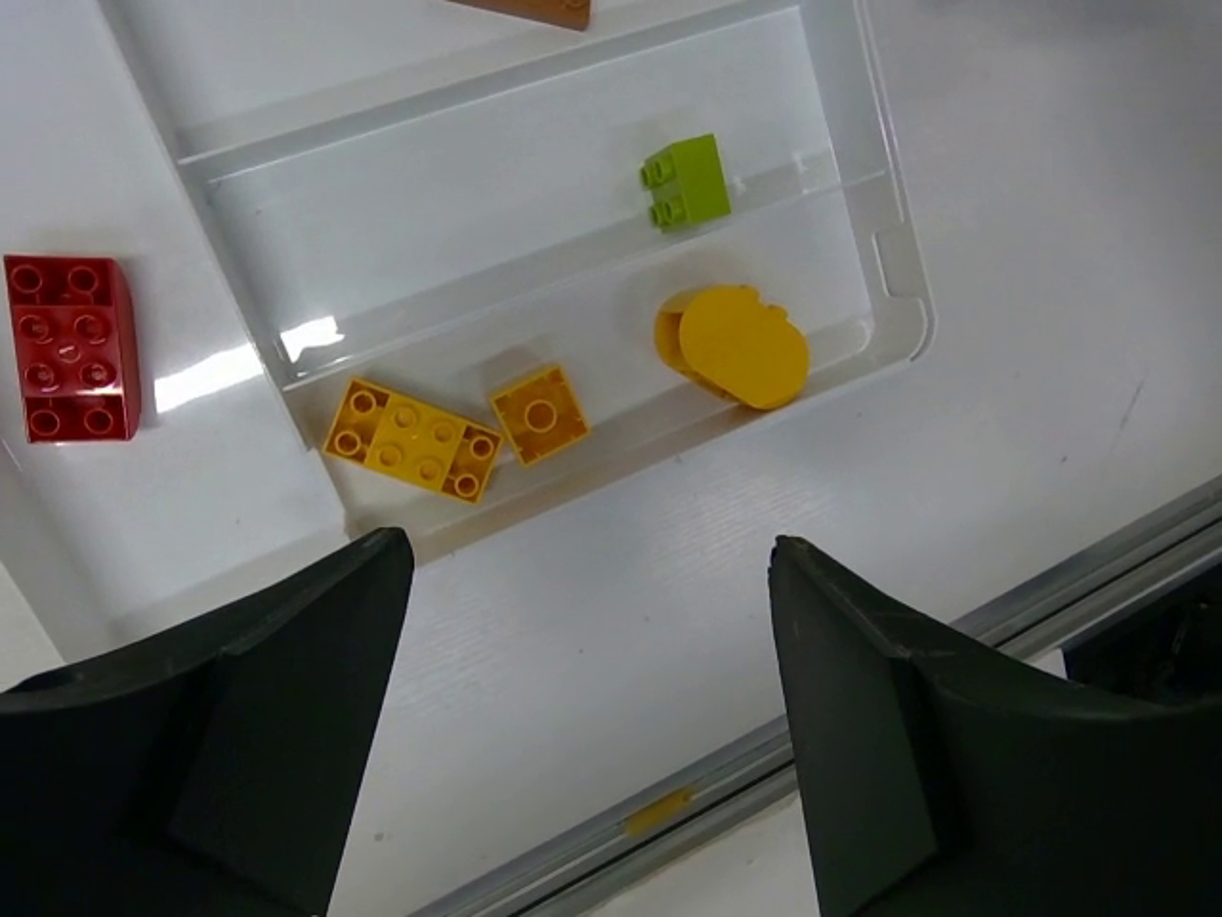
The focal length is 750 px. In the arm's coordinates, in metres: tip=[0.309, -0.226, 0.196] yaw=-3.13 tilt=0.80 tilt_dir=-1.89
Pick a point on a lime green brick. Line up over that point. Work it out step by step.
Lime green brick: at (684, 180)
Spot straight below the gripper: (472, 454)
Gap right in the picture ≈ 0.082 m
Gap up in the picture ≈ 0.107 m
Picture right, in the arm's axes = (cos(yaw), sin(yaw)) = (cos(-3.13), sin(-3.13)) = (-1.000, -0.012)
Picture up, in the arm's axes = (-sin(yaw), cos(yaw)) = (0.012, -1.000)
Move = gap right × picture right + gap up × picture up = 0.082 × (-1.000, -0.012) + 0.107 × (0.012, -1.000) = (-0.081, -0.108) m
New position = tip + move = (0.309, -0.226) + (-0.081, -0.108) = (0.228, -0.334) m
Distance to move = √((-0.081)² + (-0.108)²) = 0.135 m
Already lined up (within 0.02 m)? 0.135 ≥ 0.02, so no
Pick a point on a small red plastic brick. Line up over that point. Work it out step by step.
Small red plastic brick: at (69, 304)
Spot straight below the gripper: (472, 454)
Gap right in the picture ≈ -0.136 m
Gap up in the picture ≈ 0.056 m
Picture right, in the arm's axes = (cos(yaw), sin(yaw)) = (cos(-3.13), sin(-3.13)) = (-1.000, -0.012)
Picture up, in the arm's axes = (-sin(yaw), cos(yaw)) = (0.012, -1.000)
Move = gap right × picture right + gap up × picture up = -0.136 × (-1.000, -0.012) + 0.056 × (0.012, -1.000) = (0.137, -0.054) m
New position = tip + move = (0.309, -0.226) + (0.137, -0.054) = (0.446, -0.280) m
Distance to move = √(0.137² + (-0.054)²) = 0.147 m
Already lined up (within 0.02 m)? 0.147 ≥ 0.02, so no
